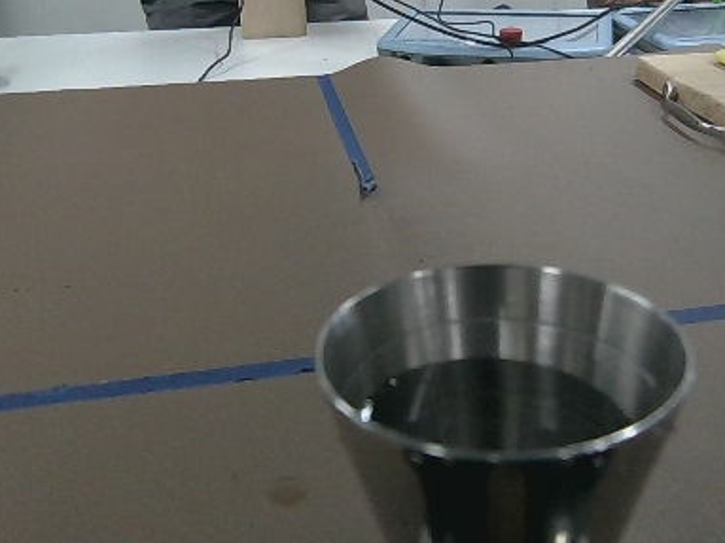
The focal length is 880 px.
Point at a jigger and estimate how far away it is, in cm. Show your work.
Position in the image: (504, 396)
Edges: (343, 441), (663, 441)
Size in the image = 663 - 343 = 320 px
True size ≈ 4.9 cm
Distance from the camera = focal length × true size / size in the image = 880 × 4.9 / 320 = 13.5 cm
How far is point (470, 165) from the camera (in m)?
0.52
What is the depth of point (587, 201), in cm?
46.8
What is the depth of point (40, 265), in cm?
40.3
